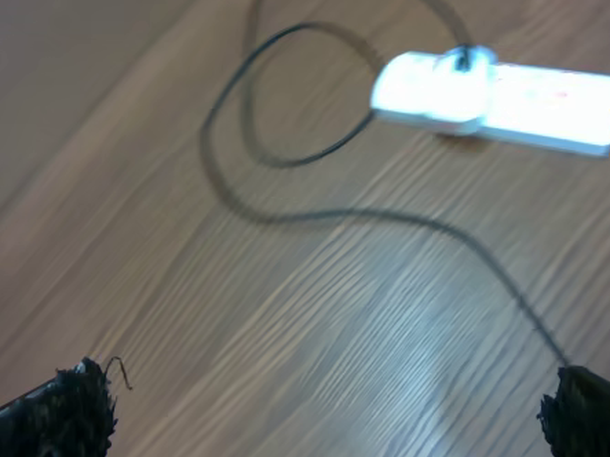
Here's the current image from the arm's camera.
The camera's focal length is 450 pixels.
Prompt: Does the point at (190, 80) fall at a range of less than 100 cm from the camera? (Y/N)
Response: Y

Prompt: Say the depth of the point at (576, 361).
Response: 31.5 cm

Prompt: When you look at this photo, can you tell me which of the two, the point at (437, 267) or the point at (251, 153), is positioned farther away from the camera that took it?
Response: the point at (251, 153)

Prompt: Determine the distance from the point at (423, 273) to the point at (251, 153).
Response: 22.6 cm

